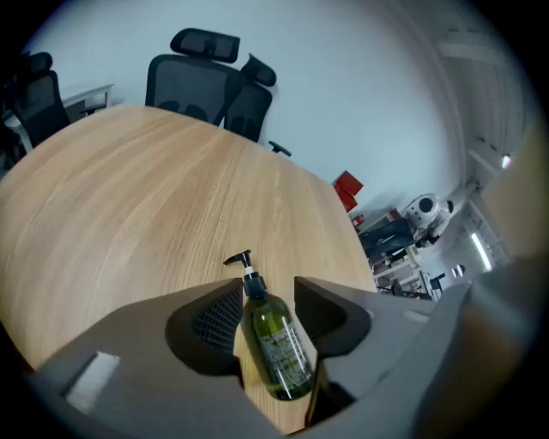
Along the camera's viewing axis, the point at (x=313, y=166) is 47 inches out.
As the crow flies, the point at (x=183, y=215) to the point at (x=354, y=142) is 53 inches.
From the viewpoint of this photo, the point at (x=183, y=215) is 7 inches away.
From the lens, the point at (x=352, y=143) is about 38 inches away.
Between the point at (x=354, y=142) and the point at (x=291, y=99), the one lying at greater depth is the point at (x=354, y=142).
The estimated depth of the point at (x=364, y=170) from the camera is 45 inches.
